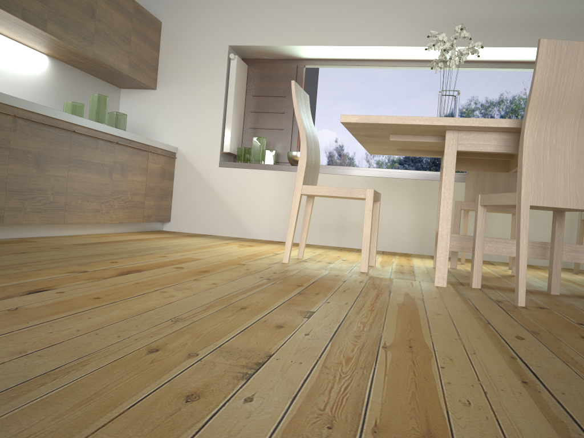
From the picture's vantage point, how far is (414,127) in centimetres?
233

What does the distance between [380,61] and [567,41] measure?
3031 millimetres

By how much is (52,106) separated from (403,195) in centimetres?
298

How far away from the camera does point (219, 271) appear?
223cm

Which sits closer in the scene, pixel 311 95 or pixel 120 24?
pixel 120 24

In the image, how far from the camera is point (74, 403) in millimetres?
720

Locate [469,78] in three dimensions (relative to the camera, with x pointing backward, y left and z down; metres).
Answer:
(-4.68, -1.64, -1.16)

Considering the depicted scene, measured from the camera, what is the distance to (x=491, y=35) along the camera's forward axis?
4.24m

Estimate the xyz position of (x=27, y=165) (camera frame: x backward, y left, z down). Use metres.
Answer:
(-2.95, 1.54, -0.22)

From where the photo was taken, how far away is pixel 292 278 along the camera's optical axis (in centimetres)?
220

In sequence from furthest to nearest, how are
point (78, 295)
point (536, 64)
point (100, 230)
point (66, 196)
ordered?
point (100, 230)
point (66, 196)
point (536, 64)
point (78, 295)

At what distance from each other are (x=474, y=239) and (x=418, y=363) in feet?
4.77

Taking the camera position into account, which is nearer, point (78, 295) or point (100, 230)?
point (78, 295)

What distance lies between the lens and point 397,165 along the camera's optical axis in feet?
15.7

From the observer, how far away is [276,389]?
0.84m

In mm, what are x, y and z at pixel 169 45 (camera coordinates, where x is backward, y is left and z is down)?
(-4868, 1178, -1521)

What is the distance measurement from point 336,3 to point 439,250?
9.85 ft

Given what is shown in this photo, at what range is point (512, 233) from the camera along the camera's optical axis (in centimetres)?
351

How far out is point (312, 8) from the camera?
458cm

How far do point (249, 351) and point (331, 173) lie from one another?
3.52 m

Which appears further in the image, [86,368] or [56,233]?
[56,233]

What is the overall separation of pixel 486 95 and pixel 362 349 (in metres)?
4.10

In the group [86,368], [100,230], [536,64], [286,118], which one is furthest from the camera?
[286,118]
